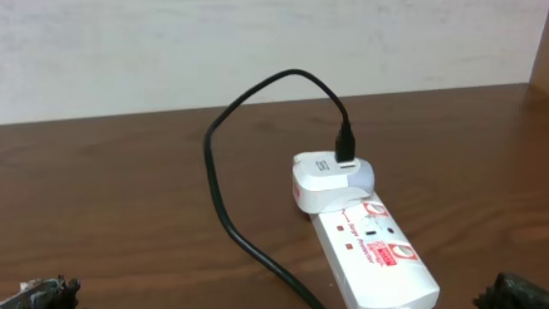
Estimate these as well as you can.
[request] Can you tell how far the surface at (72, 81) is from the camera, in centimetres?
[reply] The surface at (72, 81) sits about 56.5 cm away.
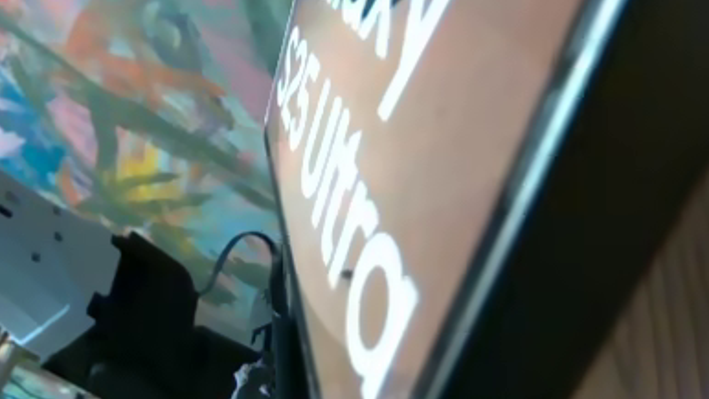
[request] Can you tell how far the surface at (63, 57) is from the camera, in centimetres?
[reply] The surface at (63, 57) sits about 99.0 cm away.
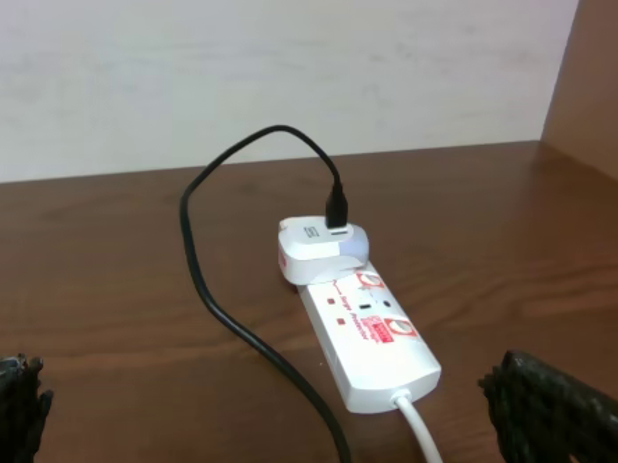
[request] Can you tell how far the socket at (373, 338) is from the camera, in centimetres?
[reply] The socket at (373, 338) sits about 30.1 cm away.
